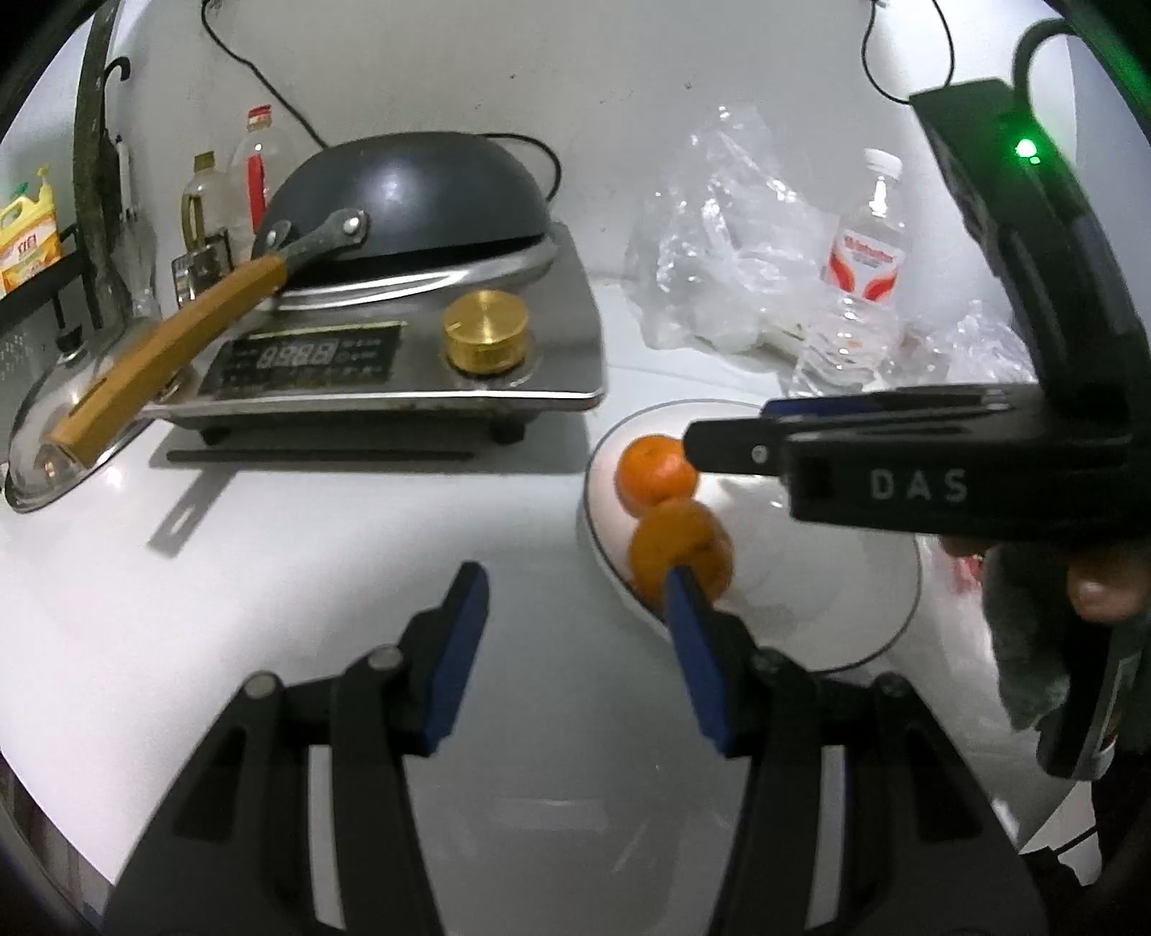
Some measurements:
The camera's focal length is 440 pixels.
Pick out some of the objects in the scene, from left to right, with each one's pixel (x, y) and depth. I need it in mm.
1. silver induction cooker: [325, 357], 196 mm
2. orange fruit: [653, 470], 195 mm
3. orange fruit: [672, 533], 154 mm
4. clear plastic bag: [725, 253], 314 mm
5. white plate: [829, 598], 179 mm
6. clear plastic bottle: [847, 341], 273 mm

